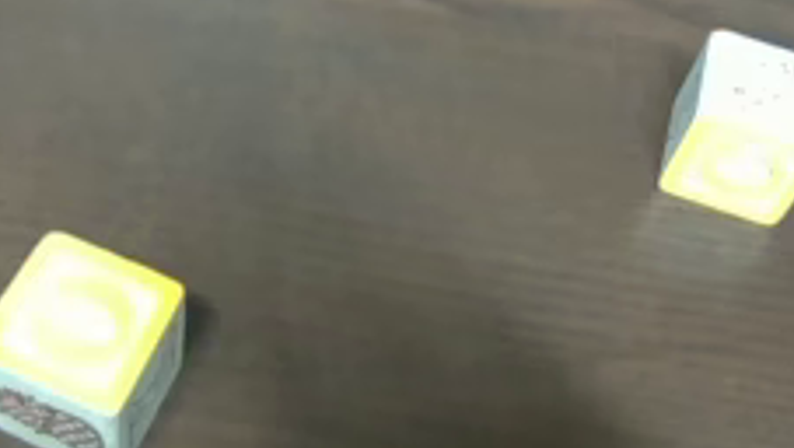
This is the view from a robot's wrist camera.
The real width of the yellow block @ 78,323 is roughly 29 millimetres.
